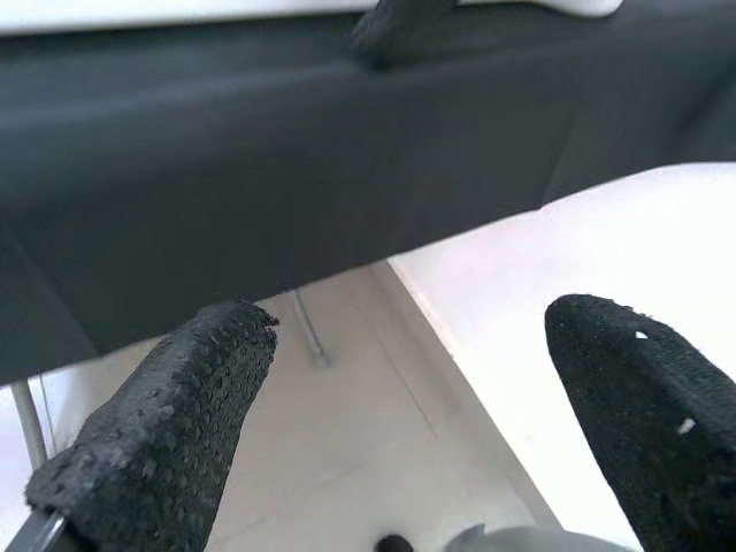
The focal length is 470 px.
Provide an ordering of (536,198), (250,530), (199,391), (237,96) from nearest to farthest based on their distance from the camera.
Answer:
(199,391) → (237,96) → (536,198) → (250,530)

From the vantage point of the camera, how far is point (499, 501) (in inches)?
31.57

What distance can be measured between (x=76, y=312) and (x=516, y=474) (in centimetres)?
74.6

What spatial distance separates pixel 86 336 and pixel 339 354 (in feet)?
2.180

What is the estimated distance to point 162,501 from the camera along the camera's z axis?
6.1 centimetres

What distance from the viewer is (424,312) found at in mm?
836

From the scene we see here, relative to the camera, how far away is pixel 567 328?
0.094 m

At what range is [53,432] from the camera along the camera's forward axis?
681 millimetres

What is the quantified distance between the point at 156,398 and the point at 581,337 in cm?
7.3

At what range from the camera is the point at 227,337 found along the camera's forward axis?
0.262ft

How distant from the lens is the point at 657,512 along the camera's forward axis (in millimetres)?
67

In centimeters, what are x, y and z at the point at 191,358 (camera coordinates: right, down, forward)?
(-2.7, 1.2, 7.0)

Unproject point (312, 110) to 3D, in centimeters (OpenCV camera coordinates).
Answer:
(-2.2, -6.3, 17.7)

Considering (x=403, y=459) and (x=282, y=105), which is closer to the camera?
(x=282, y=105)

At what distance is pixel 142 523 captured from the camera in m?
0.058

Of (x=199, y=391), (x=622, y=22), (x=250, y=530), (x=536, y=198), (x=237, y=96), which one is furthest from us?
(x=250, y=530)

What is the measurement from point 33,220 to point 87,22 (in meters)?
0.074

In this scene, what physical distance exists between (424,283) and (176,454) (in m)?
0.763

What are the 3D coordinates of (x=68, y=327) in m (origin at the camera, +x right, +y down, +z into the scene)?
(-0.131, 0.021, 0.204)

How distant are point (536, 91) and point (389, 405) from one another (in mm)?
700

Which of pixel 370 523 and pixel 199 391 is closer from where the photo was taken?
pixel 199 391

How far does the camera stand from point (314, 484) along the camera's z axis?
772 mm

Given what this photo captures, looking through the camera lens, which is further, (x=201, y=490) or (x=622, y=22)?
(x=622, y=22)
